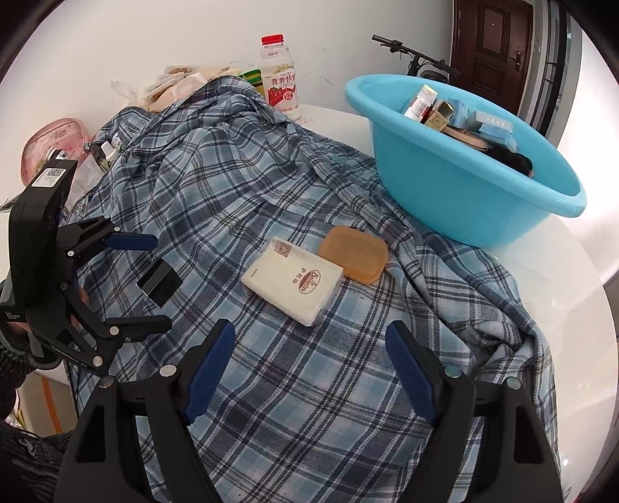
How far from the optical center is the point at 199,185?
0.270 m

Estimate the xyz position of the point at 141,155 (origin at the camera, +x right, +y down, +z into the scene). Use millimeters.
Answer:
(-286, -178, 303)

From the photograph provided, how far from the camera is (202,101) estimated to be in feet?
1.122

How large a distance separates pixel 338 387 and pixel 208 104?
45.6cm

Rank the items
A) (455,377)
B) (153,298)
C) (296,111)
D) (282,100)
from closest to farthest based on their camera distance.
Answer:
1. (455,377)
2. (153,298)
3. (282,100)
4. (296,111)

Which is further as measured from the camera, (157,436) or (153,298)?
(153,298)

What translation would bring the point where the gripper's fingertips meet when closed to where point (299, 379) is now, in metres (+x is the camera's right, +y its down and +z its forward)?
(-0.008, 0.058, 0.043)

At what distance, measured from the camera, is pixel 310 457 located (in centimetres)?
13.4

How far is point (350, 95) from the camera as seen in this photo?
0.574ft

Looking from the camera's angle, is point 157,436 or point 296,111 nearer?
point 157,436

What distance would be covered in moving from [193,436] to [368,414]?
14.8 centimetres

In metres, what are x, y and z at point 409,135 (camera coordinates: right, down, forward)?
(0.067, -0.082, 0.132)

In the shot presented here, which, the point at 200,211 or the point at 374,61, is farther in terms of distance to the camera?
the point at 374,61

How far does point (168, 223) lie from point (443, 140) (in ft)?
0.917

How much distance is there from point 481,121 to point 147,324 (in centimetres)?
43.2

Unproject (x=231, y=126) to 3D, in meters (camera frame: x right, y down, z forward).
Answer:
(-0.128, -0.223, 0.339)

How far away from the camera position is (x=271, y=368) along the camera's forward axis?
7.03 inches

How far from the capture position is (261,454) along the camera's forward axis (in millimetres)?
137

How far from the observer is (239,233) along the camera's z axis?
25.9 centimetres

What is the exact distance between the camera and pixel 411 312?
0.572ft

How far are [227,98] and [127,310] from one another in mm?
379

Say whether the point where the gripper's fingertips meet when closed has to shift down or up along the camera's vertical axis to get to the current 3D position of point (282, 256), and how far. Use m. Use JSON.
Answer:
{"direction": "up", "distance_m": 0.039}

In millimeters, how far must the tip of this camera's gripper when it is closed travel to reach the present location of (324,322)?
70

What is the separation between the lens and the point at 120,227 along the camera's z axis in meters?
0.262

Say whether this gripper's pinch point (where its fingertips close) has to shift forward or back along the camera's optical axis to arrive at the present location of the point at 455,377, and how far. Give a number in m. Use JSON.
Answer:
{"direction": "back", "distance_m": 0.063}

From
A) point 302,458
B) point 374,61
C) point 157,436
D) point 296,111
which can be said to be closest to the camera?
point 157,436

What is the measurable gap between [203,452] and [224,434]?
0.099ft
